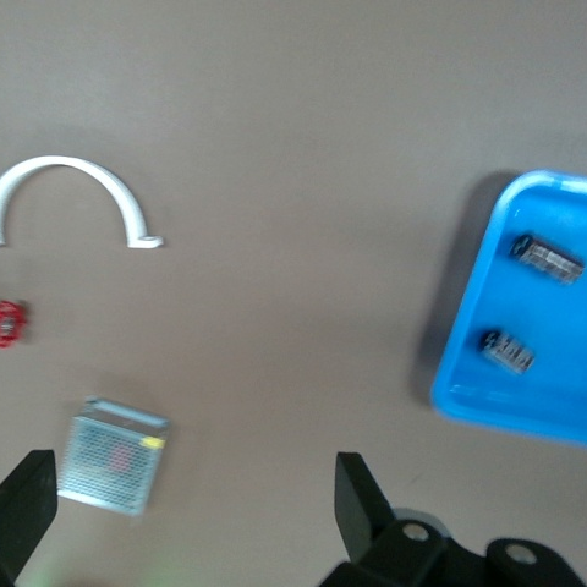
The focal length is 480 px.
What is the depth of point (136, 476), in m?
0.551
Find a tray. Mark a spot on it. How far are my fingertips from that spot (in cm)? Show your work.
Where the fingertips would meet: pixel (195, 478), depth ≈ 16.4 cm
Tray: pixel (559, 398), depth ≈ 52.3 cm
Forward = object depth - fingertip depth = 52.3 - 16.4 = 35.9 cm
Right of the fingertips ≈ 38.2 cm
Down from the fingertips ≈ 4.8 cm
Total distance = √(forward² + right² + down²) = √(35.9² + 38.2² + 4.8²) = 52.6 cm
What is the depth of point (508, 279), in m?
0.491
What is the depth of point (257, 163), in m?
0.475
